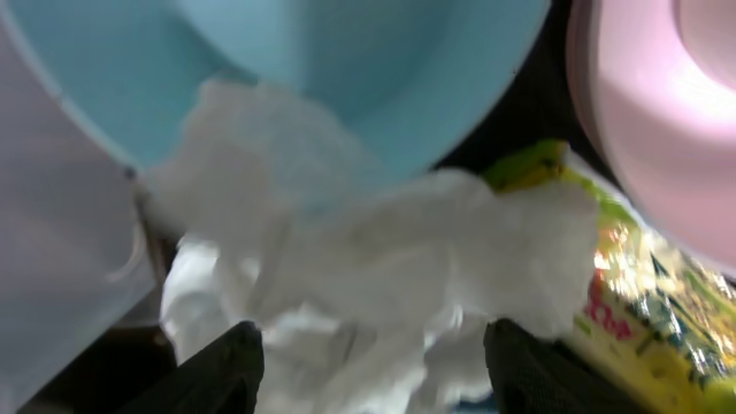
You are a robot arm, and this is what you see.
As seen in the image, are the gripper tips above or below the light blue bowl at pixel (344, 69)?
Below.
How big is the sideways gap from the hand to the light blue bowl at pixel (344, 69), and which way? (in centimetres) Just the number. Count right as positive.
-0.8
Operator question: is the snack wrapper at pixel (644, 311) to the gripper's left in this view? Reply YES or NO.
NO.
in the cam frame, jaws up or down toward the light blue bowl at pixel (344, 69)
up
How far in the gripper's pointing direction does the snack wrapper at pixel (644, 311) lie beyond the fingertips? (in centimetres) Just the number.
2.9
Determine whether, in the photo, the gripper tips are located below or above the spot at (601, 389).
Above.
